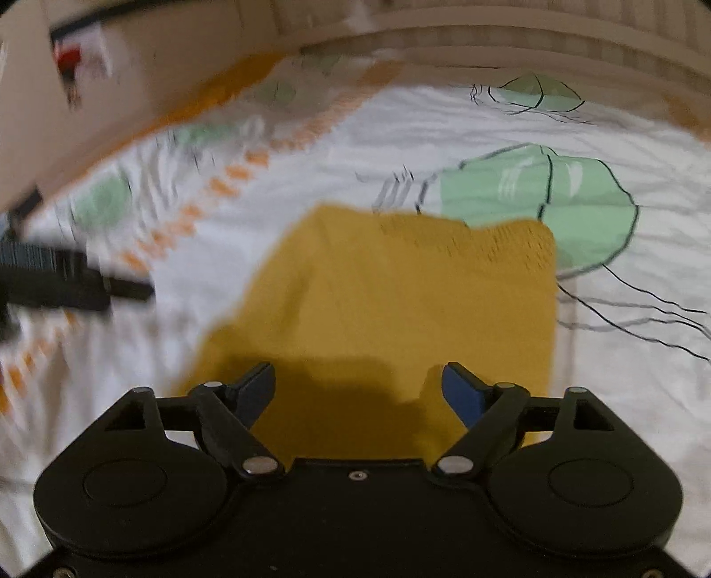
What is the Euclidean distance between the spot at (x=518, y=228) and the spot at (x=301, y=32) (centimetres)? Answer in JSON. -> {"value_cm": 123.0}
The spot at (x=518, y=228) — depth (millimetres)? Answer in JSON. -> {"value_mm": 220}
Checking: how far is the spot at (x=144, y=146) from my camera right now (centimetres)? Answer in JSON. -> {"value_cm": 53.7}
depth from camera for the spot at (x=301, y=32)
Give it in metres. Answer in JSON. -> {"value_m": 0.952}
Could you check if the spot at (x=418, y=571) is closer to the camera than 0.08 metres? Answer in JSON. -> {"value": true}
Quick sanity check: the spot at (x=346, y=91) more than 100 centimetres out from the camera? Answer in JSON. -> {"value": false}
